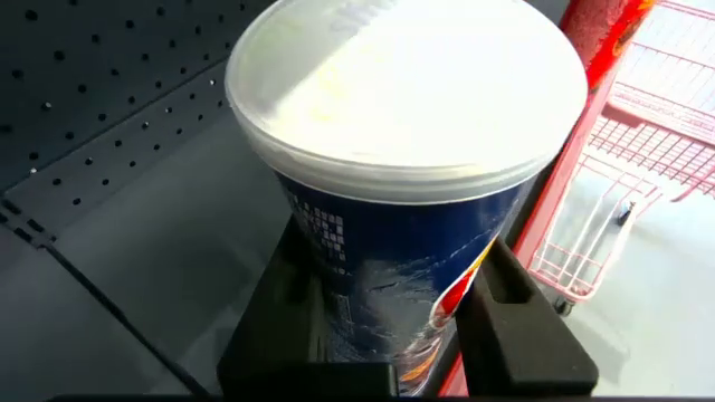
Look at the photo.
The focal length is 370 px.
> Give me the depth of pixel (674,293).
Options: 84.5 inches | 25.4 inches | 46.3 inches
46.3 inches
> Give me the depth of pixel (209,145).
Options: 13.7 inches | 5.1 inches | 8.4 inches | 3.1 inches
13.7 inches
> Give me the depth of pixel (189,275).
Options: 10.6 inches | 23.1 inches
10.6 inches
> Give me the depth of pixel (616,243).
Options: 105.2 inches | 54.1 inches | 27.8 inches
54.1 inches
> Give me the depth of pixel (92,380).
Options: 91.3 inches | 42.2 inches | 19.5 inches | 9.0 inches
9.0 inches
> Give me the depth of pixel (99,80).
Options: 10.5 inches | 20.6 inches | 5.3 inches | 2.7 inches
10.5 inches
